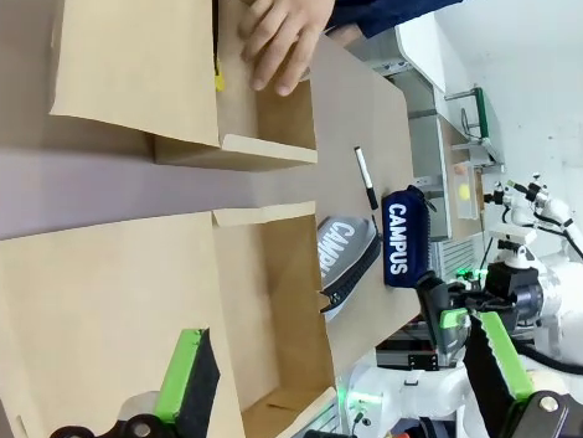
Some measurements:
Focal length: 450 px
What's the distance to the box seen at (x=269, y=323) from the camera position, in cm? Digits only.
56.9
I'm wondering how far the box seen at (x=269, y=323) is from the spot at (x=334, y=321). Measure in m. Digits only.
0.186
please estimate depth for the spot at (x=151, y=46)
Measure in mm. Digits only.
303
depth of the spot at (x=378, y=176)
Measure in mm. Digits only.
941
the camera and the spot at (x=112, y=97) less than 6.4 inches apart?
No.
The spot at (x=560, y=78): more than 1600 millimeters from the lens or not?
Yes.
